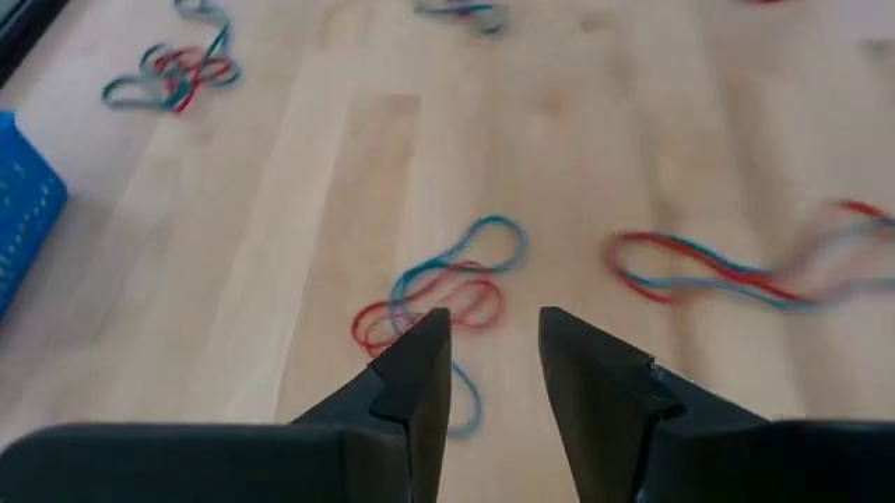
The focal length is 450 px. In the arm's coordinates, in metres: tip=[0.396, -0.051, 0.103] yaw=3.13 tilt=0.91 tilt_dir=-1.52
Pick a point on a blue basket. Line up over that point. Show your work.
Blue basket: pixel (32, 187)
Spot straight below the gripper: (493, 426)
Error right in the image ≈ -0.268 m
Error up in the image ≈ 0.135 m
Image right, in the arm's axes = (cos(yaw), sin(yaw)) = (cos(3.13), sin(3.13)) = (-1.000, 0.012)
Image up, in the arm's axes = (-sin(yaw), cos(yaw)) = (-0.012, -1.000)
Move = error right × image right + error up × image up = -0.268 × (-1.000, 0.012) + 0.135 × (-0.012, -1.000) = (0.266, -0.138) m
Goal = tip + move = (0.396, -0.051) + (0.266, -0.138) = (0.662, -0.189) m
Distance to move = √(0.266² + (-0.138)²) = 0.300 m
Lined up to begin with (within 0.02 m)? 0.300 ≥ 0.02, so no
